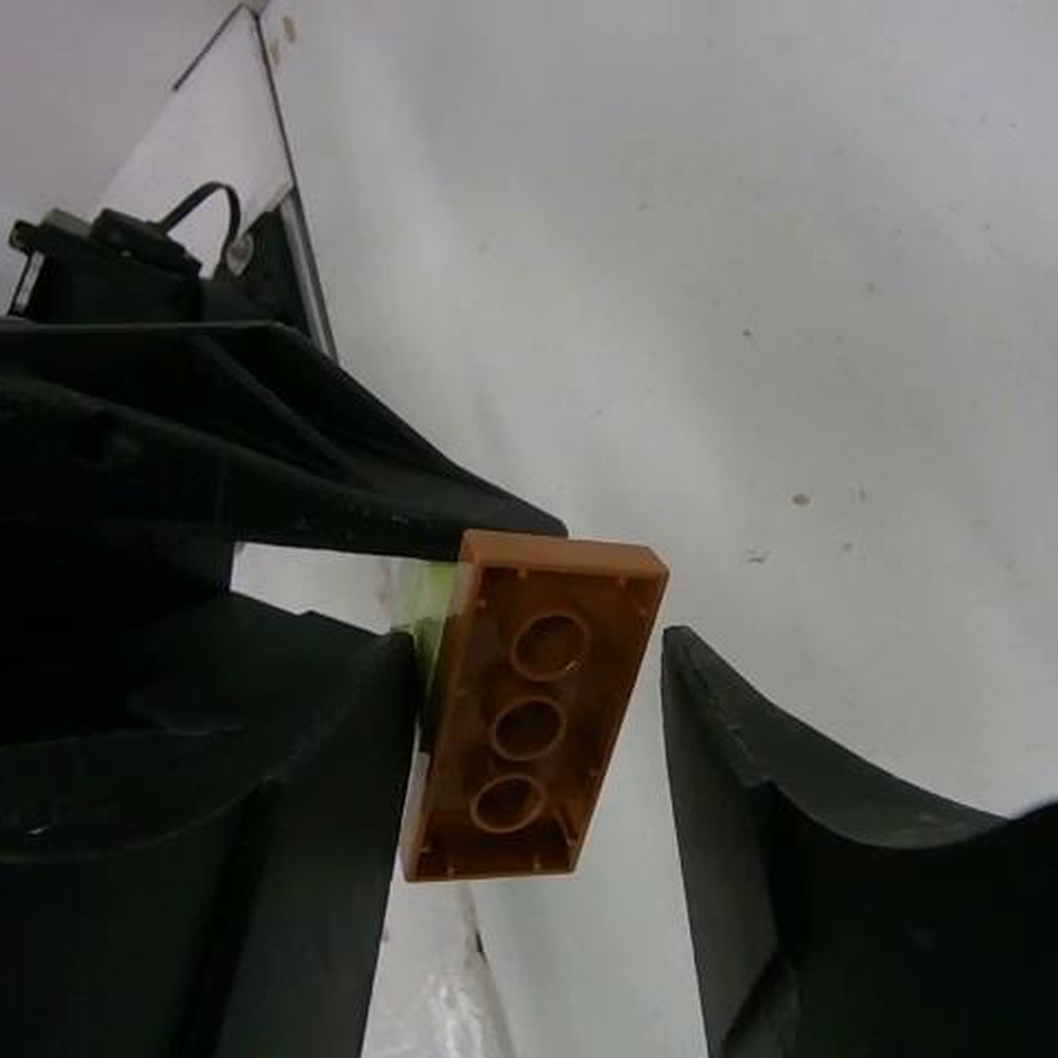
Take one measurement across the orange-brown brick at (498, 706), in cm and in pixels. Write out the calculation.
Real size ≈ 3.2 cm
Opposite edges: (432, 692), (617, 732)
Apparent size = √((617 - 432)² + (732 - 692)²) = 189 px
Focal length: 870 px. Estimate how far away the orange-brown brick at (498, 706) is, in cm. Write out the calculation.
Distance = focal length · real size / apparent size = 870 · 3.2 / 189 = 14.7 cm
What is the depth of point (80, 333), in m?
0.142
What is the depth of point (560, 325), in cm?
39.4
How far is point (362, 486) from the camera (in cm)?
15.7
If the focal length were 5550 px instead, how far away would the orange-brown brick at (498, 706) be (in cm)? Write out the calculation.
Distance = focal length · real size / apparent size = 5550 · 3.2 / 189 = 94.0 cm
